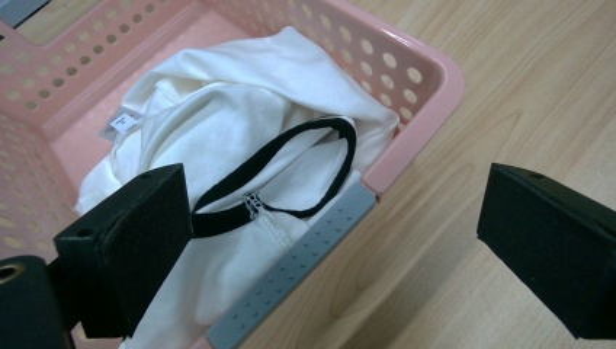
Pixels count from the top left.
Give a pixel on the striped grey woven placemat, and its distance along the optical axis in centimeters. I don't see any striped grey woven placemat in this image.
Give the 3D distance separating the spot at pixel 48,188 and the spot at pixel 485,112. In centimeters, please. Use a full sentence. The actual distance between the spot at pixel 48,188 and the spot at pixel 485,112 is close to 31.1 centimeters.
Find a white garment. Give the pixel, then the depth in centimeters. 218,108, 17.1 centimeters
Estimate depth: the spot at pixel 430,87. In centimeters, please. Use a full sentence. By my estimate, the spot at pixel 430,87 is 14.6 centimeters from the camera.
